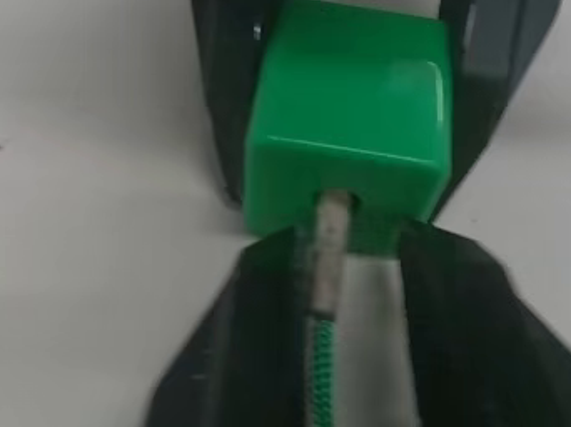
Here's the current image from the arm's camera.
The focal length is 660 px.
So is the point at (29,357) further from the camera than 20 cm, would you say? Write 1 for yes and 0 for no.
0
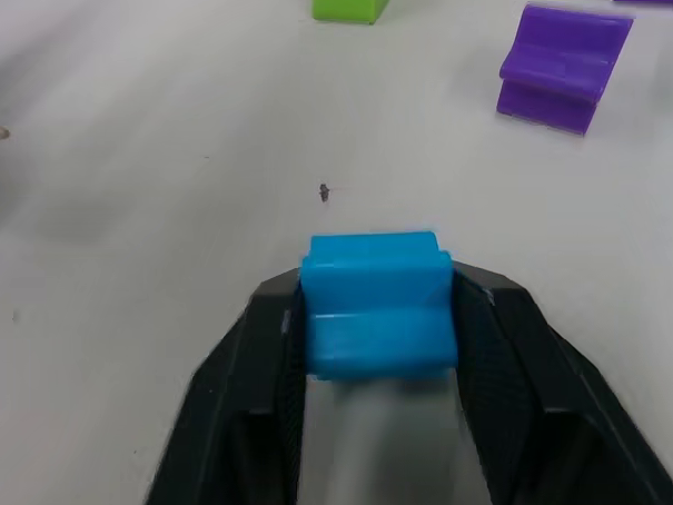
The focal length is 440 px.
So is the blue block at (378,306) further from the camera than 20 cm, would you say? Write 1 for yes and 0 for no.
0
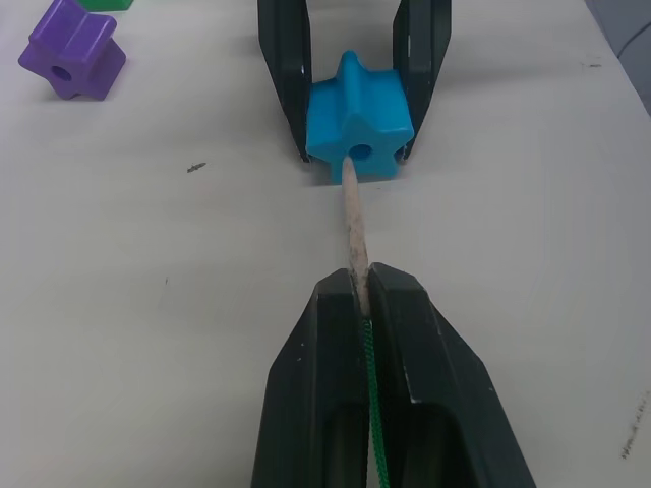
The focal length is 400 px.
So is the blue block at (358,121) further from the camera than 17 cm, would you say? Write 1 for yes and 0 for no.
0
